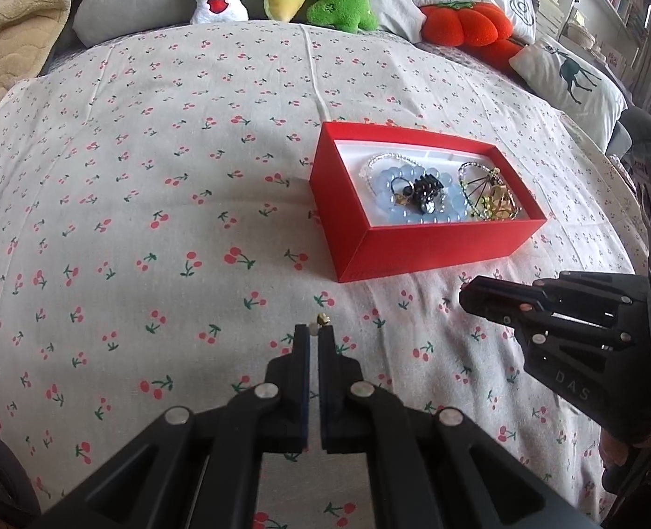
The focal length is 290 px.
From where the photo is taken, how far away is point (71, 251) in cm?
14.3

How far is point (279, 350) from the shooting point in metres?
0.146

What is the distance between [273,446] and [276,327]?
90mm

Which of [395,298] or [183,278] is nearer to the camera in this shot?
[183,278]

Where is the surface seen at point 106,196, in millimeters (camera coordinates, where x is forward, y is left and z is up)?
(171, 170, 53)

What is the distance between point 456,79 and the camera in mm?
386

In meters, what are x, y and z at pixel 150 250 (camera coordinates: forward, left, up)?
(0.156, 0.109, 0.009)

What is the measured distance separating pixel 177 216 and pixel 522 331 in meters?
0.216

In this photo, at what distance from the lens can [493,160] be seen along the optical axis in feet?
0.755

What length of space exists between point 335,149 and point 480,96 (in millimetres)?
418

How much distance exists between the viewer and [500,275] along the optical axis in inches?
8.40

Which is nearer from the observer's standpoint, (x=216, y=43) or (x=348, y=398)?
(x=348, y=398)

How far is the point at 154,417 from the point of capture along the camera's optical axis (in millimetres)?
112

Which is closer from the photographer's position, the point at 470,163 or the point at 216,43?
the point at 470,163

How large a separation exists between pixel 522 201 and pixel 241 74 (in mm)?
333

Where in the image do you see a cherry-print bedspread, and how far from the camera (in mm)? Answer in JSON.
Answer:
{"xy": [137, 178], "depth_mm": 187}

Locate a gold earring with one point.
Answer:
(319, 320)

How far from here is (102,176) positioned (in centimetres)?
18.3

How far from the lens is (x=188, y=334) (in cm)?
13.9
